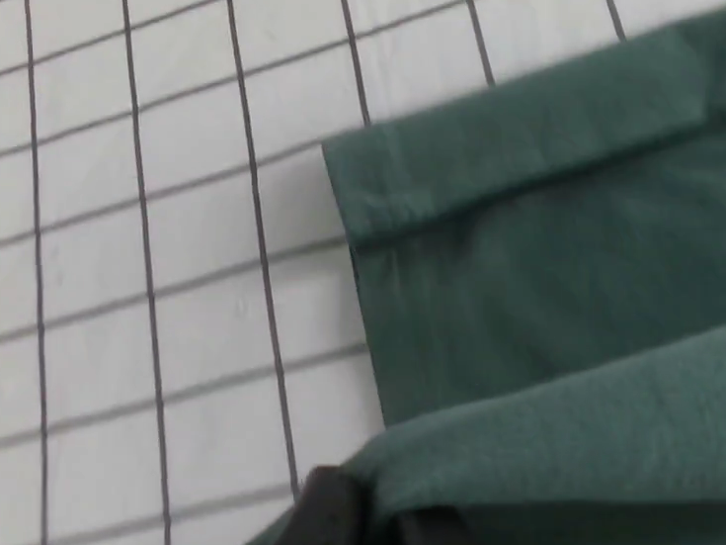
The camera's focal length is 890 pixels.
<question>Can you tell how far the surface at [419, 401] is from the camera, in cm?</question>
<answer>29.7</answer>
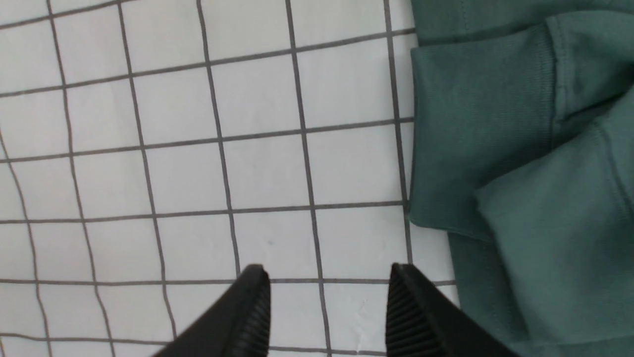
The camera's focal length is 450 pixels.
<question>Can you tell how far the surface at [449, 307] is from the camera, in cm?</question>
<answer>9.1</answer>
